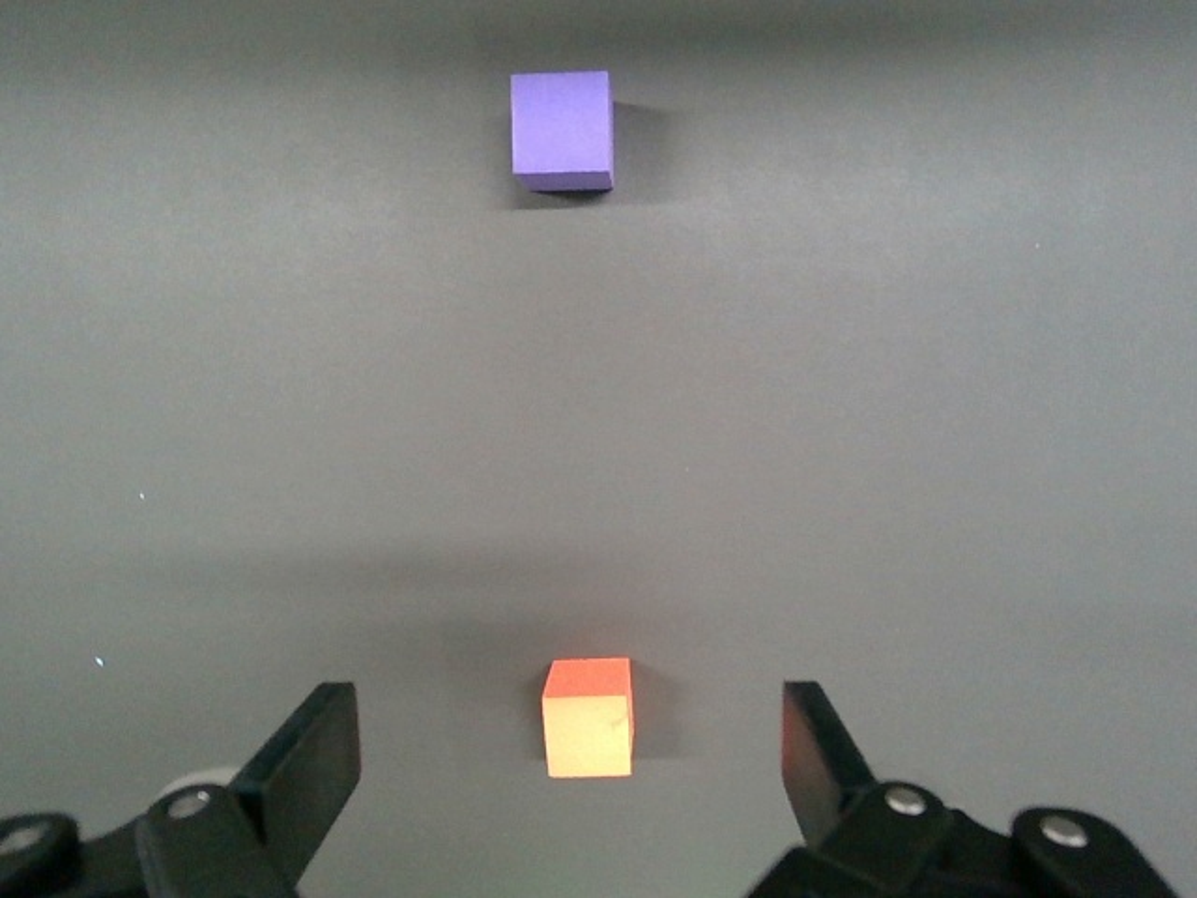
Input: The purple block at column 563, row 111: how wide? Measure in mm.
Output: About 62 mm
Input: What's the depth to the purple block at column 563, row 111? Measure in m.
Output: About 0.450 m
